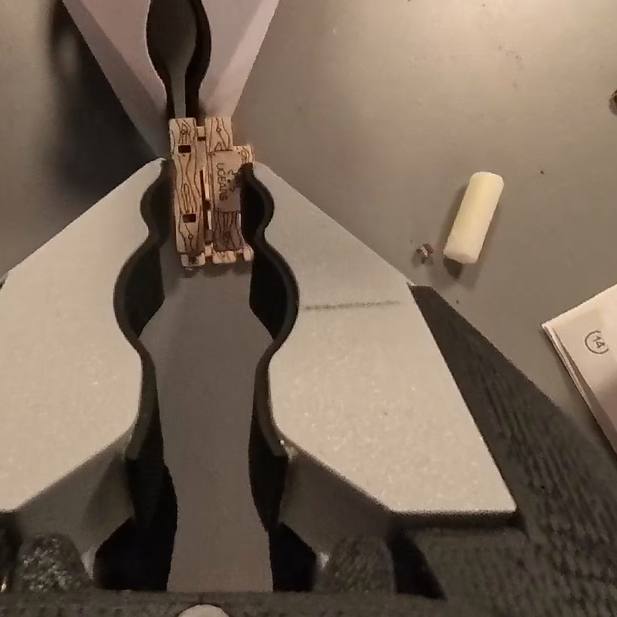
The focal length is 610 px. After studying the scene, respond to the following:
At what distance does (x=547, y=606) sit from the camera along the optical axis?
0.065m

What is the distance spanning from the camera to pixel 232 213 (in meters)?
0.149

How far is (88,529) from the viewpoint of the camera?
0.072 m

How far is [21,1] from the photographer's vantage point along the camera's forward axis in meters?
0.166

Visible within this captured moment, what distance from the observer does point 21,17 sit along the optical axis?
0.545 feet

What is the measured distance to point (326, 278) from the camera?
0.325 feet

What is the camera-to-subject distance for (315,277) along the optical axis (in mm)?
99

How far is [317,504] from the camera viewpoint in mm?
75
